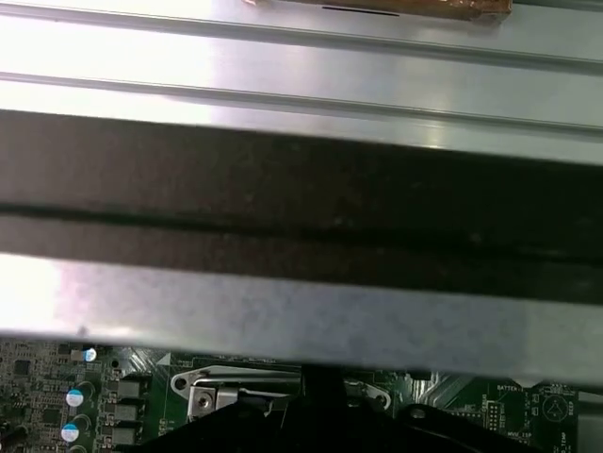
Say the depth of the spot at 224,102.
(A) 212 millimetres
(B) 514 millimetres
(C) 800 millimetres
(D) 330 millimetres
(A)
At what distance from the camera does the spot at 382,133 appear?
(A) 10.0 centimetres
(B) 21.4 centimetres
(B)
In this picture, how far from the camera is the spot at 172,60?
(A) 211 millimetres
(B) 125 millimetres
(A)
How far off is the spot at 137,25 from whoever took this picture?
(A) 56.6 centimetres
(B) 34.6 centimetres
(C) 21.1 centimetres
(C)
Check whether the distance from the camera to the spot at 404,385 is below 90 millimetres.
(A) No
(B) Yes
(A)
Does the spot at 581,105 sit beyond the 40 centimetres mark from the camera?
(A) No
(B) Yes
(A)
